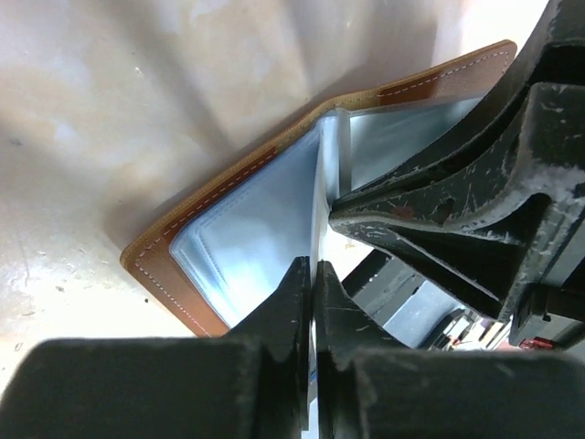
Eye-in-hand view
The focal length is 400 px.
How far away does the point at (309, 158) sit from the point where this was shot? approximately 14.5 cm
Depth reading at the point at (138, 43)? approximately 8.7 cm
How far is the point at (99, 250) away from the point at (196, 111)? approximately 4.8 cm
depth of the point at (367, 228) approximately 15.6 cm
